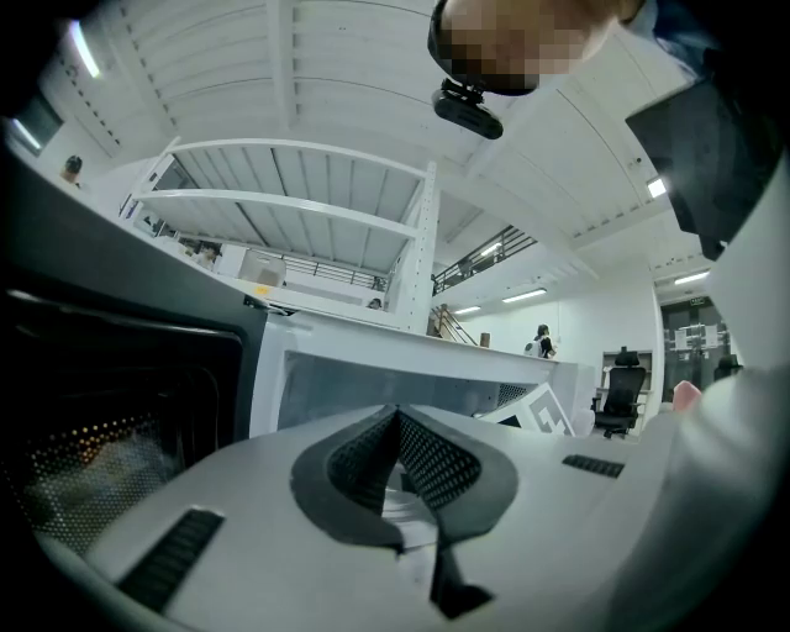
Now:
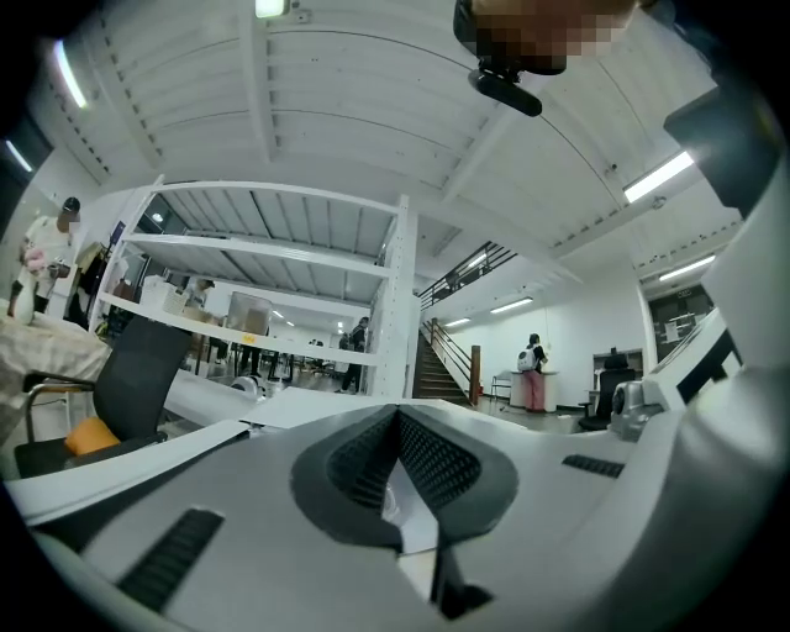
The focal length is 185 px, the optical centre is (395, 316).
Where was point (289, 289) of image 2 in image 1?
[304, 254]
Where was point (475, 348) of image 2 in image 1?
[485, 336]
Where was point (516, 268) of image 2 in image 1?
[533, 256]
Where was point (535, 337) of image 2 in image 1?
[543, 328]
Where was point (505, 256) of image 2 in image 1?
[522, 243]
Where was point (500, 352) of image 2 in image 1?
[509, 342]
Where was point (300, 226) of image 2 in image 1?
[320, 189]
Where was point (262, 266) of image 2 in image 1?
[278, 222]
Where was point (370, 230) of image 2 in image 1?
[394, 196]
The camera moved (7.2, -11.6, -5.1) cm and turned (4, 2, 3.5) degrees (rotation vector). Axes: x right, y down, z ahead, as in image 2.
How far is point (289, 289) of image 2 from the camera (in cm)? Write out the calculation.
In image 1: (304, 254)
Lens distortion: too large to triangulate
Depth ~ 126.3 cm
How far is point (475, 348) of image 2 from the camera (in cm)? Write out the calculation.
In image 1: (485, 336)
Lens distortion: small
Without the rotation = (485, 336) rotated by (-4, -2, -3.5) degrees = (479, 343)
Disparity in y = 343 - 348 = -5 px, too small to triangulate
Depth ~ 367.5 cm
